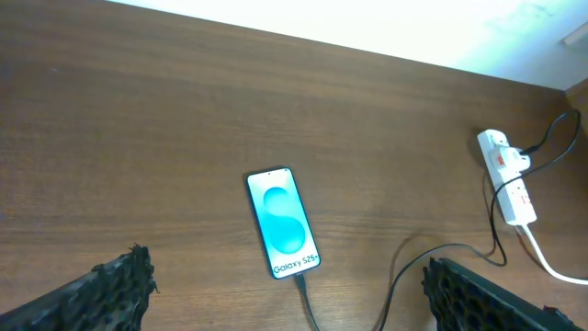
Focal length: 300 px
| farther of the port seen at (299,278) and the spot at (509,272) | the spot at (509,272) |
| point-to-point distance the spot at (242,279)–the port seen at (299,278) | 8.1 centimeters |
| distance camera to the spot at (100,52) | 47.3 centimeters |
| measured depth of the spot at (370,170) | 54.2 centimeters |
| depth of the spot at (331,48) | 63.9 centimeters |
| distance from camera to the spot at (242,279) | 40.4 centimeters |
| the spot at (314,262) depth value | 43.8 centimeters |
